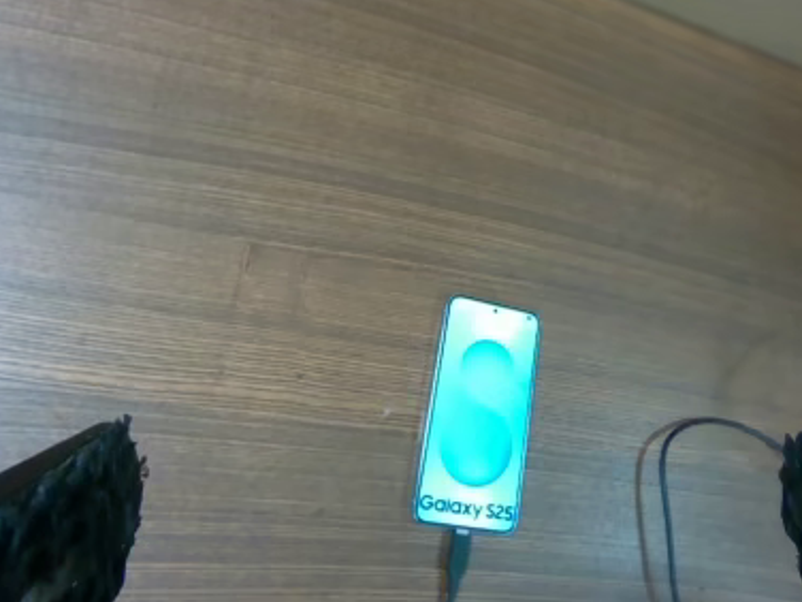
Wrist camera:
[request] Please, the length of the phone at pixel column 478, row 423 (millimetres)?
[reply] 144
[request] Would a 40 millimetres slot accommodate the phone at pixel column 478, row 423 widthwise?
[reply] No
